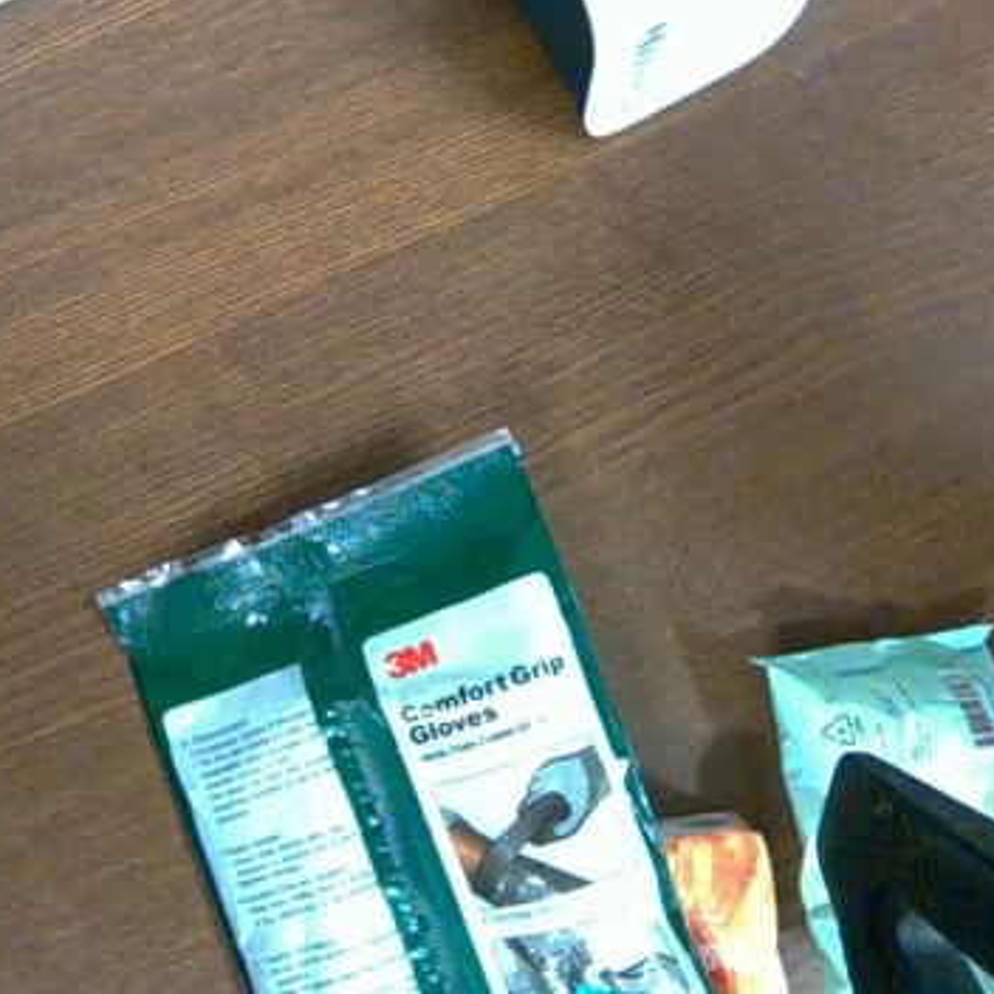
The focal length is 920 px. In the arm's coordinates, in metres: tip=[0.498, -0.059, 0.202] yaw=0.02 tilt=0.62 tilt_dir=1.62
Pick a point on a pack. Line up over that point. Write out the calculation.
Pack: pixel (388, 729)
Where the gripper would land: (381, 702)
Error right in the image ≈ 0.002 m
Error up in the image ≈ -0.008 m
Image right, in the arm's axes = (cos(yaw), sin(yaw)) = (cos(0.02), sin(0.02)) = (1.000, 0.020)
Image up, in the arm's axes = (-sin(yaw), cos(yaw)) = (-0.020, 1.000)
Move = error right * image right + error up * image up = 0.002 * (1.000, 0.020) + (-0.008) * (-0.020, 1.000) = (0.002, -0.008) m
Goal = tip + move = (0.498, -0.059) + (0.002, -0.008) = (0.500, -0.067) m
Distance to move = sqrt(0.002^2 + (-0.008)^2) = 0.008 m
Lined up already (within 0.02 m)? 0.008 < 0.02, so yes
